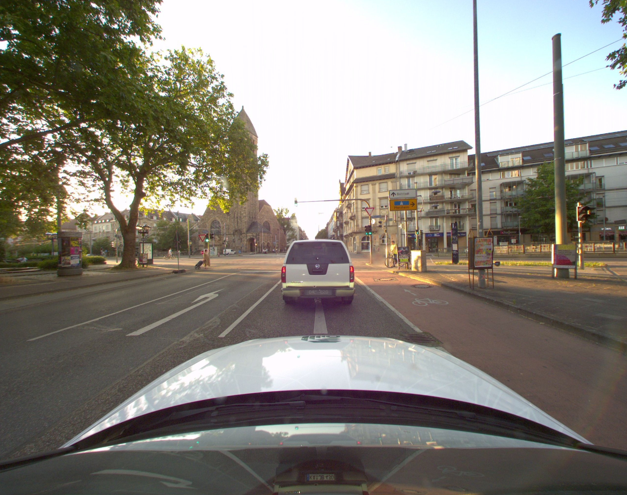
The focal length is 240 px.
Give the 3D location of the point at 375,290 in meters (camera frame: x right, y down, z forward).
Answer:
(2.16, 1.47, 8.19)

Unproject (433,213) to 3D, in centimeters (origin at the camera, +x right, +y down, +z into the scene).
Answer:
(2280, -644, 4456)

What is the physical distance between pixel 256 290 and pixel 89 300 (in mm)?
5805

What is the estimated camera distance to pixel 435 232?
45.3 meters

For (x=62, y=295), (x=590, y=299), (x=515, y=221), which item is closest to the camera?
(x=590, y=299)

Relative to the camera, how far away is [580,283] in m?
7.46

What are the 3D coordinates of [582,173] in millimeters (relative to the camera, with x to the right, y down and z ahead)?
(44153, -12063, 37951)

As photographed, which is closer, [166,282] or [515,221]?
[166,282]

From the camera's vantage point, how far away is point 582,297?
5.59m

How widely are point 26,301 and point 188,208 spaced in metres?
18.7

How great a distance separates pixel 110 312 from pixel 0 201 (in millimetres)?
16159

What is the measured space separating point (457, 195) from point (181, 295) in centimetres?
5020

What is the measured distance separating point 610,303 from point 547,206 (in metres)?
42.9

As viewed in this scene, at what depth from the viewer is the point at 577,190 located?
33.3 metres

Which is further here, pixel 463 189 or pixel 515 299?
pixel 463 189

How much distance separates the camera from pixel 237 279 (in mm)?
11895

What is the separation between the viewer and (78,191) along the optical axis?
74.1 feet

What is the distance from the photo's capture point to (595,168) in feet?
126

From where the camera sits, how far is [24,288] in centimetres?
1075

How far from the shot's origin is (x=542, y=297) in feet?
18.4

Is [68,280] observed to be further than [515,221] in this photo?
No

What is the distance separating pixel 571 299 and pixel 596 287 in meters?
2.97

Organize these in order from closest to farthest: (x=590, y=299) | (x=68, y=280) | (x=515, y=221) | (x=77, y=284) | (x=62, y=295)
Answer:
(x=590, y=299) < (x=62, y=295) < (x=77, y=284) < (x=68, y=280) < (x=515, y=221)
